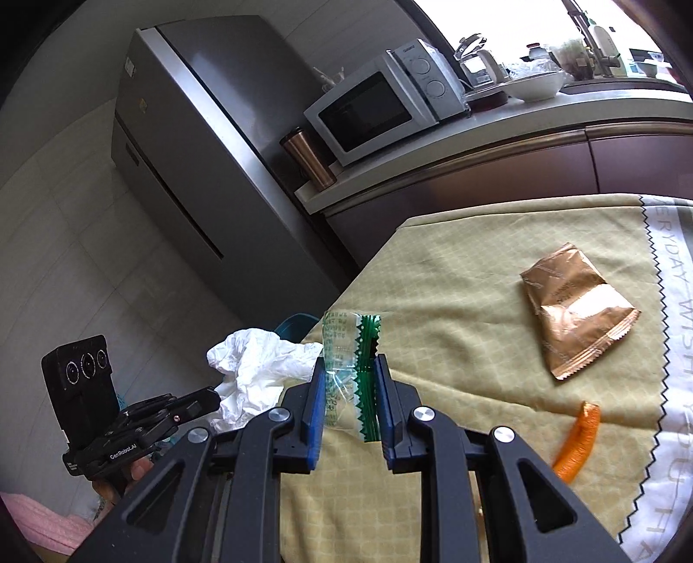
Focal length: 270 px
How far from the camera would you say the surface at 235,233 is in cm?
85.9cm
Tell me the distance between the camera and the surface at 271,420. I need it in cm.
7.6cm
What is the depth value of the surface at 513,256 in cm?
23.2cm
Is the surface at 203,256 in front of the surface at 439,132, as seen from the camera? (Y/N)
N
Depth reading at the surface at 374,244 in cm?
74.5cm
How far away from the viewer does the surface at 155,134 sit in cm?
62.8cm
